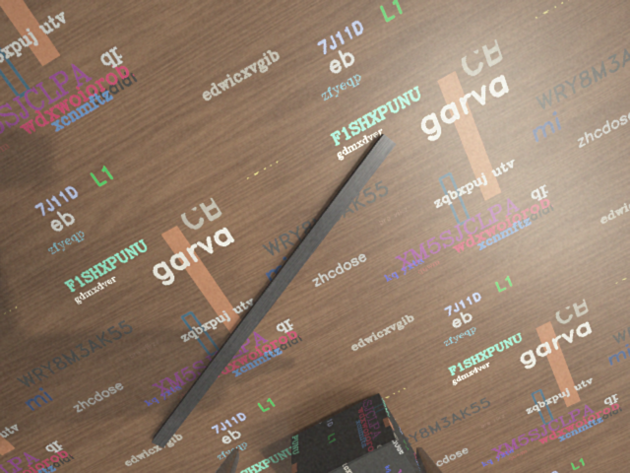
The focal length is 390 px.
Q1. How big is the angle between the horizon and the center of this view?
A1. 72°.

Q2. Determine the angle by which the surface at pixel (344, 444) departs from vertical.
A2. 0°.

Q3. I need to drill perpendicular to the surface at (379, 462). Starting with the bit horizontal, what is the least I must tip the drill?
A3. 90°.

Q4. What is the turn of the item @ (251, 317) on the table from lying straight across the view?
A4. 53°.

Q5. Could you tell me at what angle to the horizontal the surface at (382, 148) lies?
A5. 1°.

